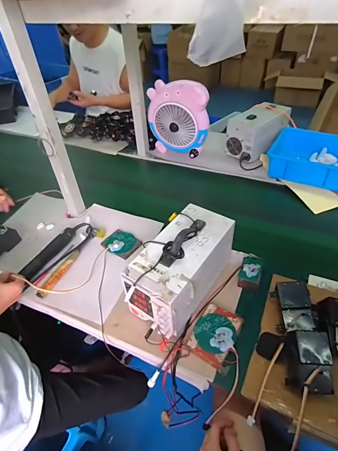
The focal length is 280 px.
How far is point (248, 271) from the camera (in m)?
0.673
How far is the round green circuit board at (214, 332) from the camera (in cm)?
59.8
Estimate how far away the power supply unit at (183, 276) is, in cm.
64.0
